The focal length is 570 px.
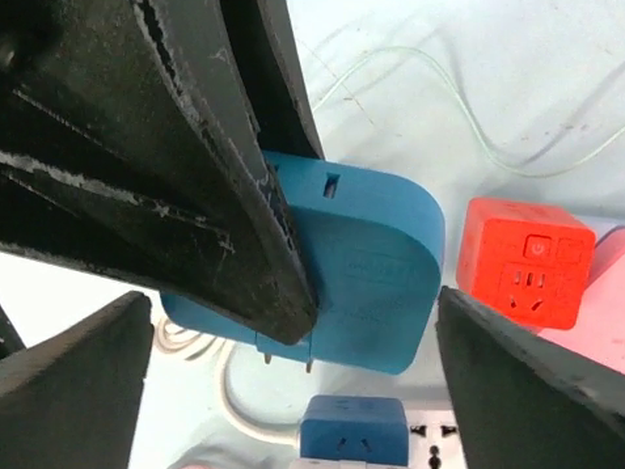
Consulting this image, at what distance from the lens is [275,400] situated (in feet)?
1.321

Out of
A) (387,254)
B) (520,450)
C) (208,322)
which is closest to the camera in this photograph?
(520,450)

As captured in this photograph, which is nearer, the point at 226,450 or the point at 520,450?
the point at 520,450

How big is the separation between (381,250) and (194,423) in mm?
336

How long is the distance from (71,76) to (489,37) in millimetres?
382

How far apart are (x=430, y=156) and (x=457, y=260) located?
3.01 inches

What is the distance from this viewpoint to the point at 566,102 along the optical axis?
404 mm

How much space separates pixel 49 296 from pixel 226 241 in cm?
36.2

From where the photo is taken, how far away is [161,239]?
115 millimetres

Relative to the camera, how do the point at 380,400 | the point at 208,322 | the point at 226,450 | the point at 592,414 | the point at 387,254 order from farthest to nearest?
the point at 226,450 → the point at 380,400 → the point at 208,322 → the point at 387,254 → the point at 592,414

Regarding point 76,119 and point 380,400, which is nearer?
point 76,119

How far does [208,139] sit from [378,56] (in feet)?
1.145

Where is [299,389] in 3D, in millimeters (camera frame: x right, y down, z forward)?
(-10, 111, 402)

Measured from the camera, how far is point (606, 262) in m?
0.338

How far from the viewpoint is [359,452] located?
30.5 centimetres

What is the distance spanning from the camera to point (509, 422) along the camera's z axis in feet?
0.325

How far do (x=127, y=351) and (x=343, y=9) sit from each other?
363 millimetres

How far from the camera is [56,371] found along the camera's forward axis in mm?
88

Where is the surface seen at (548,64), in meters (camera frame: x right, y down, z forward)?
(0.169, -0.122, 0.407)

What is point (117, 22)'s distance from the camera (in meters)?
0.081

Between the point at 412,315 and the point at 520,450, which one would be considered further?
the point at 412,315

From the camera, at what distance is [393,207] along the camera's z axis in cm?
11.1

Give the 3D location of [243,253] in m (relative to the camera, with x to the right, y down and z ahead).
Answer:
(-0.014, 0.004, 0.115)
